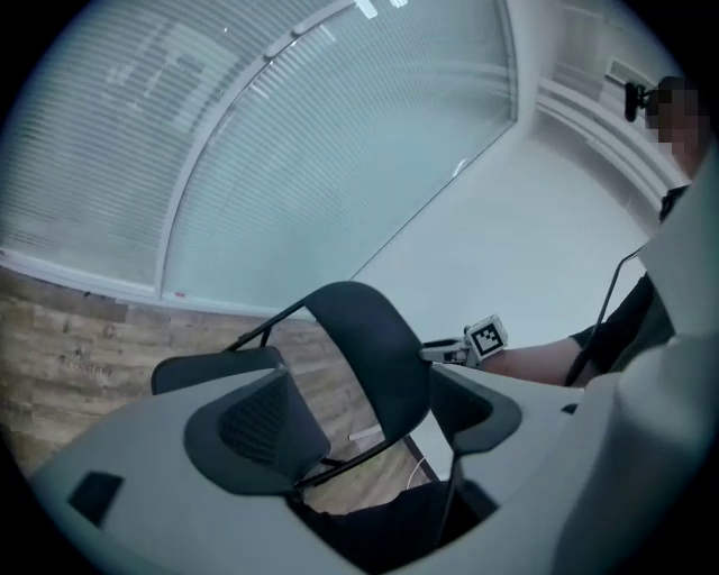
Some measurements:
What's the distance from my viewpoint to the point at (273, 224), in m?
About 0.698 m.
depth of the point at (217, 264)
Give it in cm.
Its depth is about 66.9 cm.
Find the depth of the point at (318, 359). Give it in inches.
Maybe 48.0 in.
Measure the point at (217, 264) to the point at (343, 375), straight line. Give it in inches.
Estimated: 46.0 in.
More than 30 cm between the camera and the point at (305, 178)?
Yes.
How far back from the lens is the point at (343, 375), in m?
The camera is 1.279 m from the point at (343, 375).
